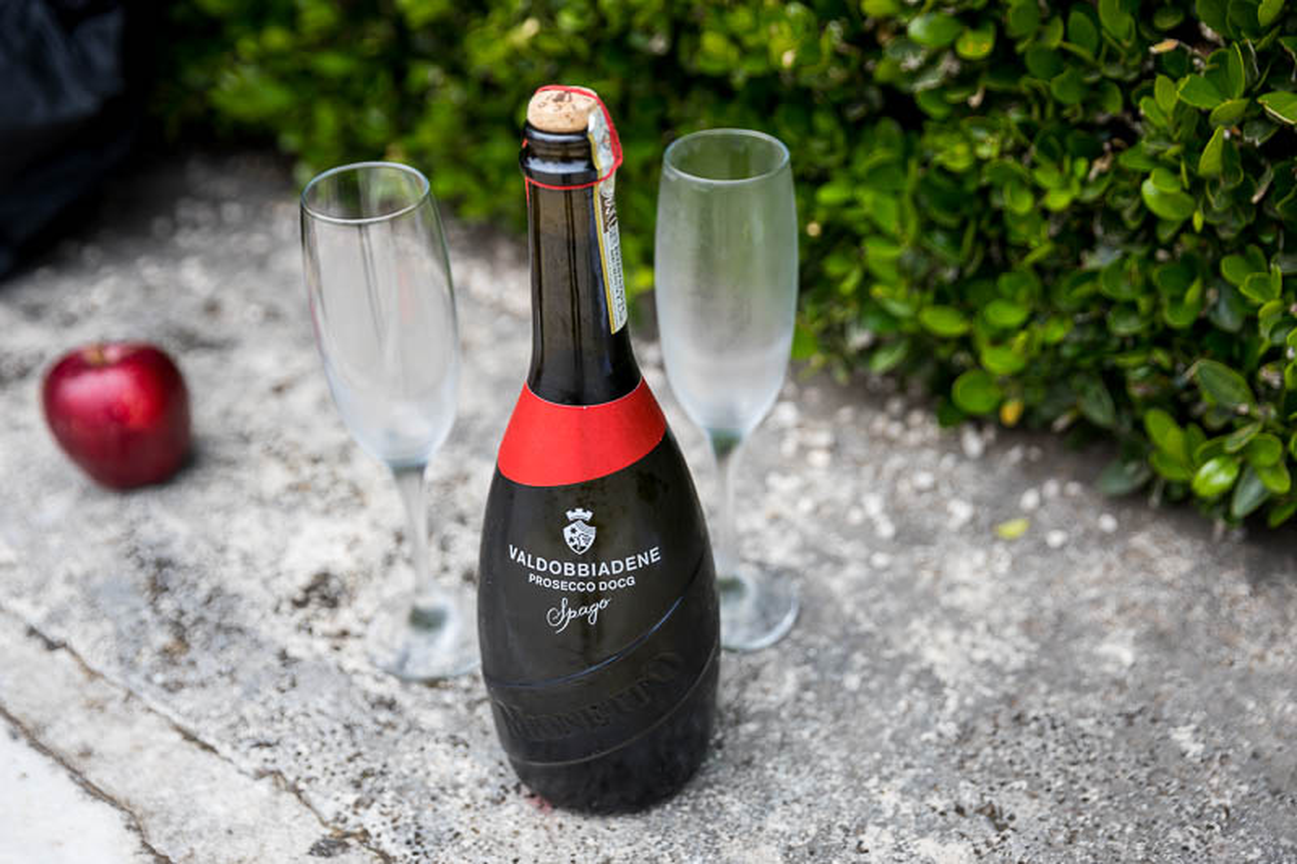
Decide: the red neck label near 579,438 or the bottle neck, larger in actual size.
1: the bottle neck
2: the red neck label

1

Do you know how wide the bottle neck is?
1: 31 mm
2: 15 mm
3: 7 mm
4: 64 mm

1

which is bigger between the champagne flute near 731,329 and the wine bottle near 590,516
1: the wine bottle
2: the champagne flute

1

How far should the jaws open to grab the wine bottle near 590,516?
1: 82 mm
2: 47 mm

1

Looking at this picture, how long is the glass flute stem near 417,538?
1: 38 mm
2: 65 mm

2

